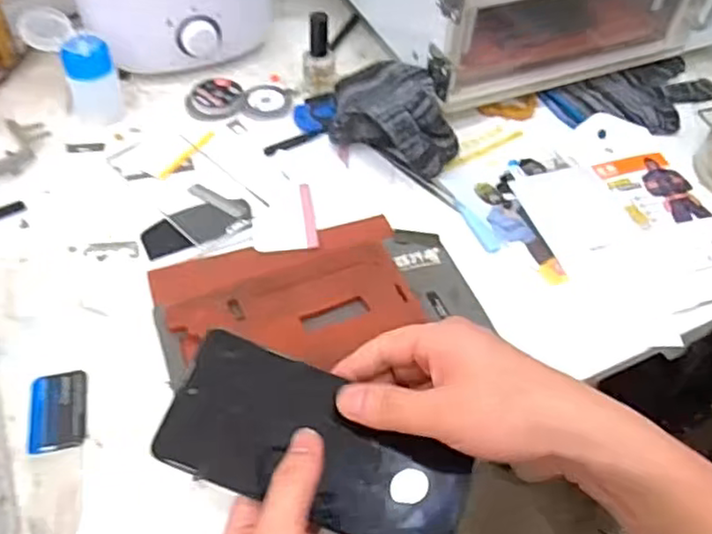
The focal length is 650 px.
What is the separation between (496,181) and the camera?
57.6 centimetres

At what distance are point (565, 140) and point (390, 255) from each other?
0.748ft

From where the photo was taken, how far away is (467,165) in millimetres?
585

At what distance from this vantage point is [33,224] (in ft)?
1.750

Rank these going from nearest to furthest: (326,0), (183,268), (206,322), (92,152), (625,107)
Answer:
(206,322) < (183,268) < (92,152) < (625,107) < (326,0)

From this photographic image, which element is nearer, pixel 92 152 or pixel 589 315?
pixel 589 315

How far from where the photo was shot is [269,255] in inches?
20.07

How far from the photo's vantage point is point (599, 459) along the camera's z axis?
29.0 cm

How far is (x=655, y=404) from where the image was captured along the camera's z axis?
1.151 metres

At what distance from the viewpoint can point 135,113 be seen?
630 mm

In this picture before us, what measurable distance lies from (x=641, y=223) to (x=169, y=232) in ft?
1.290

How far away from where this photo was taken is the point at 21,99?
616 millimetres

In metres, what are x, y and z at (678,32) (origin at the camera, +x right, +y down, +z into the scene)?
(0.333, -0.242, 0.665)

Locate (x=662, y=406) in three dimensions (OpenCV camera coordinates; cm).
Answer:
(54.4, 24.8, 114.7)

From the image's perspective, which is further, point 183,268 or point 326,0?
point 326,0

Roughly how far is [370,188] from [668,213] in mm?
257

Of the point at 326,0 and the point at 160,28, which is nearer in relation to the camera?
the point at 160,28

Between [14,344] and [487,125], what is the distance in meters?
0.446

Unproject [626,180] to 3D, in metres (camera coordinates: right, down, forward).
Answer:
(0.242, -0.078, 0.579)

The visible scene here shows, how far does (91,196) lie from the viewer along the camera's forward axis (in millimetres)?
553

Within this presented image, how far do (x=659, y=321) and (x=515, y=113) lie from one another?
0.836 feet

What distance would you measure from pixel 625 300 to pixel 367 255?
0.669 ft

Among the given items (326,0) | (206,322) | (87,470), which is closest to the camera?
(87,470)
